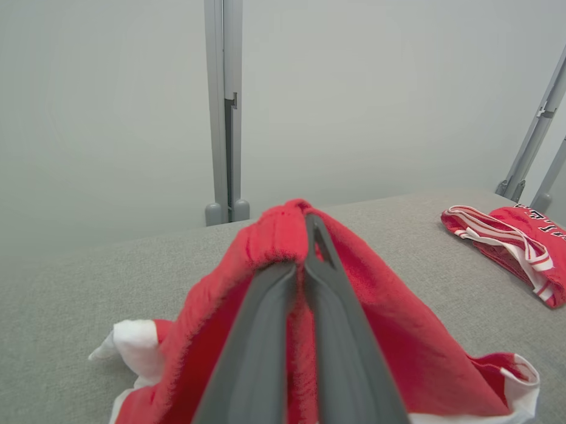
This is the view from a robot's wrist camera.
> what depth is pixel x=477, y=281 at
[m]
0.35 meters, roughly.
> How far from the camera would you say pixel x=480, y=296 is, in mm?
Looks like 329 millimeters.
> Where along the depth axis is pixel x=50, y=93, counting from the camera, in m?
Maybe 0.53 meters.
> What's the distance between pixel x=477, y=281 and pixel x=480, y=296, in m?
That's roughly 0.03 meters.
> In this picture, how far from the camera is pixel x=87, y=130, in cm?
Depth: 57 centimeters.
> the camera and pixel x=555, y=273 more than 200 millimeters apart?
yes
